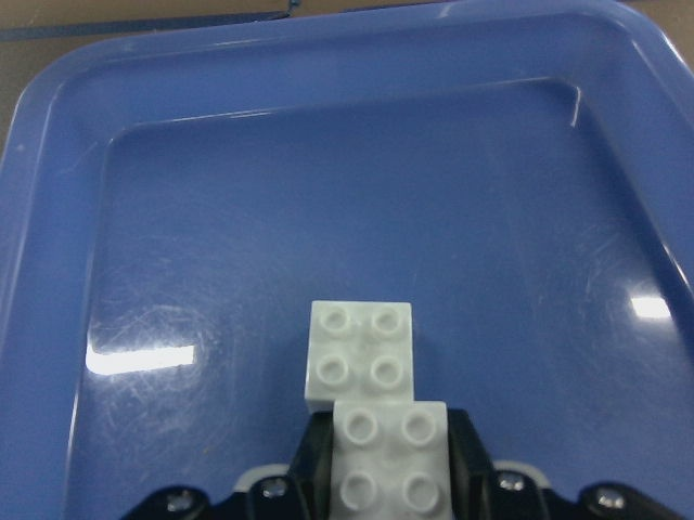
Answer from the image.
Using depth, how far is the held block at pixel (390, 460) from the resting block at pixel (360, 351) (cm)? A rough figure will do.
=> About 3 centimeters
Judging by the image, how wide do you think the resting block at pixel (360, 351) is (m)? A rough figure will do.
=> About 0.03 meters
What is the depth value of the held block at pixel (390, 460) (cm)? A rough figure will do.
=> About 13 centimeters
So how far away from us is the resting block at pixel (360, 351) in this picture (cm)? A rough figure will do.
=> About 15 centimeters
